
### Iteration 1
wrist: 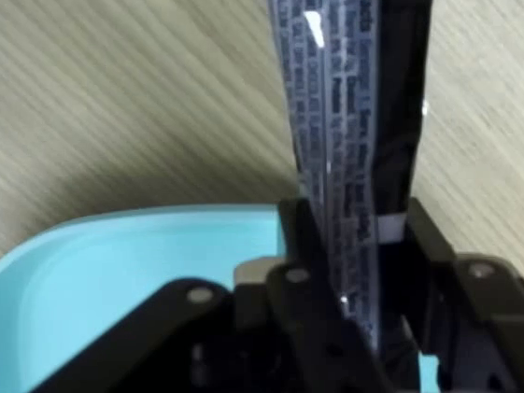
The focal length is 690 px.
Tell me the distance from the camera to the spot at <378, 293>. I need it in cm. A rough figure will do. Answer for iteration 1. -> 15 centimeters
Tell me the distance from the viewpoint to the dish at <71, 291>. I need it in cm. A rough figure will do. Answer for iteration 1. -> 27 centimeters

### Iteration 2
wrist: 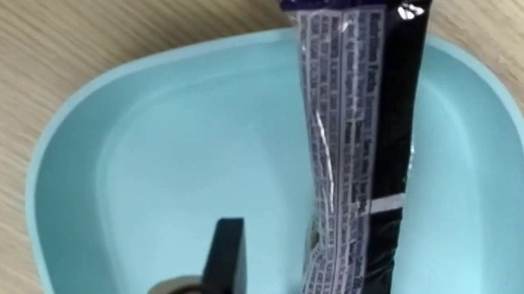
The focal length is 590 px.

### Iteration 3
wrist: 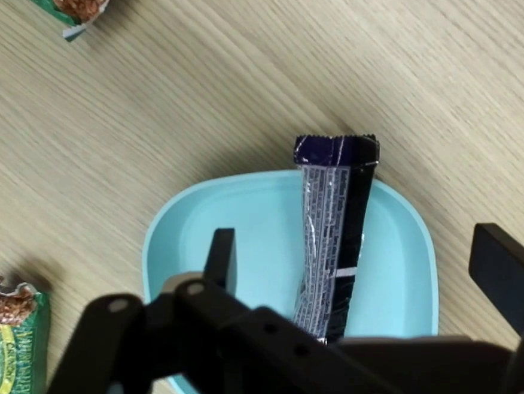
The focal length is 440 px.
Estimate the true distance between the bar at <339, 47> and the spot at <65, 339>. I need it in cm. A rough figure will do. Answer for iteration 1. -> 19 centimeters
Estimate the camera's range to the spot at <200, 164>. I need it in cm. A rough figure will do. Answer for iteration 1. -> 26 centimeters
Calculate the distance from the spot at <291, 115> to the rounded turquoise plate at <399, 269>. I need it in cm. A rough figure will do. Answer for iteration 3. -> 13 centimeters
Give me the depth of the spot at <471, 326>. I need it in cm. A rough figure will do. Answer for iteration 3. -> 30 centimeters
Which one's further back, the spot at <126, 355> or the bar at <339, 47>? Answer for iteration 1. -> The bar at <339, 47>
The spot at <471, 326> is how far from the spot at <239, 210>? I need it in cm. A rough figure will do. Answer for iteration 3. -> 18 centimeters
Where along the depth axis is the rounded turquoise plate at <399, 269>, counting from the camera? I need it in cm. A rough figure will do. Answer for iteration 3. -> 30 centimeters
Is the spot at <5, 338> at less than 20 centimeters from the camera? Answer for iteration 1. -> No
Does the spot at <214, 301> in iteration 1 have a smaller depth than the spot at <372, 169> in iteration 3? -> Yes
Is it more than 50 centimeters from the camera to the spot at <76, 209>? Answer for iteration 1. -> No
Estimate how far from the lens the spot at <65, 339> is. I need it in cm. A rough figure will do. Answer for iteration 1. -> 28 centimeters
